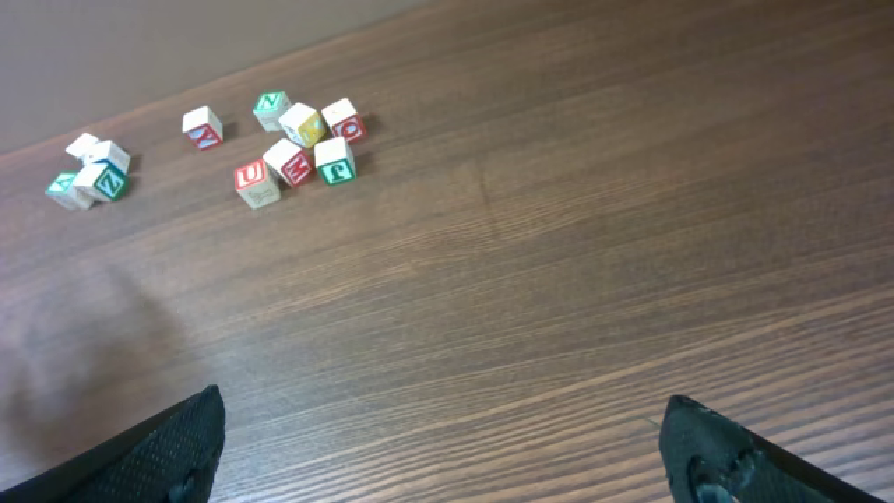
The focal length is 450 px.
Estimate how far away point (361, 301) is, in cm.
36.5
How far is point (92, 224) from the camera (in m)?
0.48
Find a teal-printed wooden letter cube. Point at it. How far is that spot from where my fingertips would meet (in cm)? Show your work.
Where the fingertips would meet: at (442, 416), depth ≈ 9.5 cm
Teal-printed wooden letter cube: at (333, 154), depth ≈ 42.0 cm
Forward = object depth - fingertip depth = 42.0 - 9.5 = 32.5 cm
Right of the fingertips ≈ -10.2 cm
Down from the fingertips ≈ -12.3 cm
Distance = sqrt(forward^2 + right^2 + down^2) = sqrt(32.5^2 + (-10.2)^2 + (-12.3)^2) = 36.2 cm
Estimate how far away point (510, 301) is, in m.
0.34
